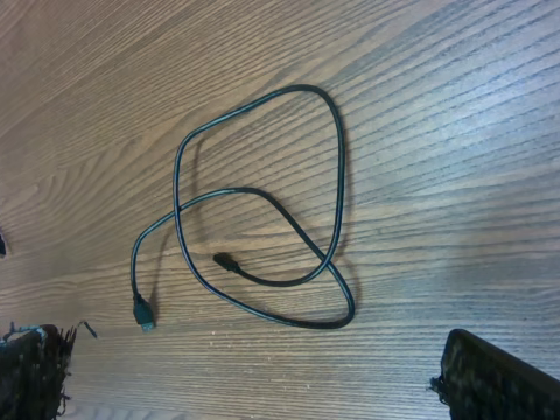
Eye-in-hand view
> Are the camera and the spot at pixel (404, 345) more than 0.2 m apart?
Yes
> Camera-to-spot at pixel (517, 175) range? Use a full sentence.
The depth at the spot at pixel (517, 175) is 0.235 m.
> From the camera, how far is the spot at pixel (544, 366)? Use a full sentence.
The range from the camera to the spot at pixel (544, 366) is 0.236 m.
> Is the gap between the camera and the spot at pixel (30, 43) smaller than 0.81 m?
Yes
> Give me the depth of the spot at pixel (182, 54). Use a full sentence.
Measured from the camera, the spot at pixel (182, 54) is 0.345 m away.
